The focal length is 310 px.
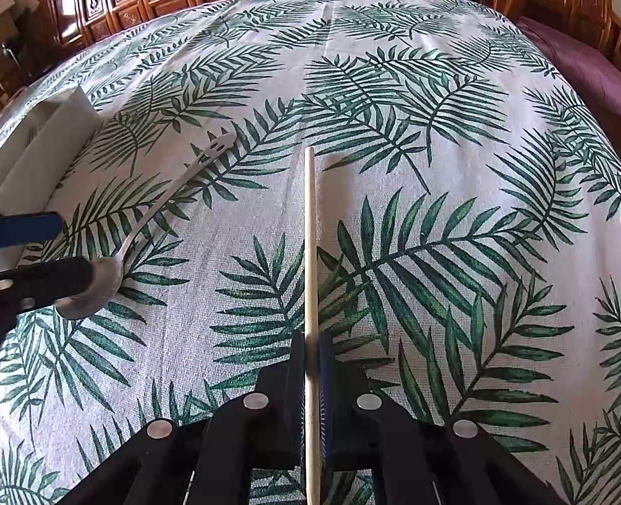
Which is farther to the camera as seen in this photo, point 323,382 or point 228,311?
point 228,311

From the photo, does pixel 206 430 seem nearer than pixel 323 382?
Yes

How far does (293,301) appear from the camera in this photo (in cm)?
14.0

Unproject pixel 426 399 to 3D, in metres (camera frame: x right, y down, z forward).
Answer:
(0.048, 0.060, 0.112)

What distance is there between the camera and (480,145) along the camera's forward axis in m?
0.179

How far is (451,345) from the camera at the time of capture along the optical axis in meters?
0.121

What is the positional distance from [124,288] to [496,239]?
207 mm

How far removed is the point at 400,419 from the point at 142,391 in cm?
12.1

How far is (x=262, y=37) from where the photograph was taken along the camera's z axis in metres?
0.301

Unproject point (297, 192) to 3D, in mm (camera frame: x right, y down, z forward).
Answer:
(-7, -34, 171)

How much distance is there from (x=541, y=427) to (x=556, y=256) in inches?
3.71

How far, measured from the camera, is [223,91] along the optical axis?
24.1 cm

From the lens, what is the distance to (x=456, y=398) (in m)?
0.110

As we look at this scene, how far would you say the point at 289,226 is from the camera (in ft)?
0.526

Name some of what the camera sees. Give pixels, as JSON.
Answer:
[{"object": "purple cushion", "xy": [599, 77]}]

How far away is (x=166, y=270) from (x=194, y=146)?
0.100m

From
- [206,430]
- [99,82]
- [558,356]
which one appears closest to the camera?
[206,430]

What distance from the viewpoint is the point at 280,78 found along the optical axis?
0.240 m
